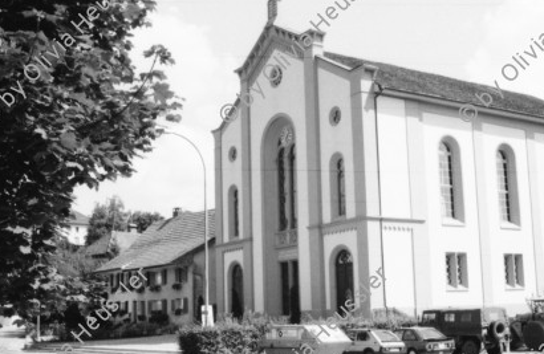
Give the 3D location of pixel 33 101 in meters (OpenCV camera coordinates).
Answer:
(-1.81, -0.57, 5.32)

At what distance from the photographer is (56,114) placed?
18.2 feet

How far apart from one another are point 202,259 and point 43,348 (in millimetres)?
11763

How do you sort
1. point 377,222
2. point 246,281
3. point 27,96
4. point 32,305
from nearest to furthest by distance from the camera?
point 27,96 < point 32,305 < point 377,222 < point 246,281

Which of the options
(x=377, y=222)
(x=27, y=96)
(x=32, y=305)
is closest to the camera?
(x=27, y=96)

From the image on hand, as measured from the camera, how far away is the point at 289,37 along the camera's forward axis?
38.2m

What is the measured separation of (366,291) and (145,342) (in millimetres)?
15419

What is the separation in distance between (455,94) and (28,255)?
35051 millimetres

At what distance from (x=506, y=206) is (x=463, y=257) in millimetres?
5406

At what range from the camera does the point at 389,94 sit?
33.7m

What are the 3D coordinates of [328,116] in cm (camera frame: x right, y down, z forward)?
(291, -313, 3516)

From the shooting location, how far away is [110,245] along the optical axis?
7235 cm

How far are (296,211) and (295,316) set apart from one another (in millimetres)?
5650

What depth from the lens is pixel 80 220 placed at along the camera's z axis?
23.6ft

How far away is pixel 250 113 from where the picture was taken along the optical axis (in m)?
41.4

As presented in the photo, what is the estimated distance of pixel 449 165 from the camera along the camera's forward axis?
36611mm

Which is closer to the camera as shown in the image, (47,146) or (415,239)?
(47,146)

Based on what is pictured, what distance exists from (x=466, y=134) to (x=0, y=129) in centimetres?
3401

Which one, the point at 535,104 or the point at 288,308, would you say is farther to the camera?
the point at 535,104

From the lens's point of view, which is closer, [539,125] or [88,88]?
[88,88]

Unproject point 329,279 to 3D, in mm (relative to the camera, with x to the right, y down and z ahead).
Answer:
(2887, 5104, 33953)

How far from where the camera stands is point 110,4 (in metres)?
6.31

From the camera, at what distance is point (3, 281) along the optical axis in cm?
598
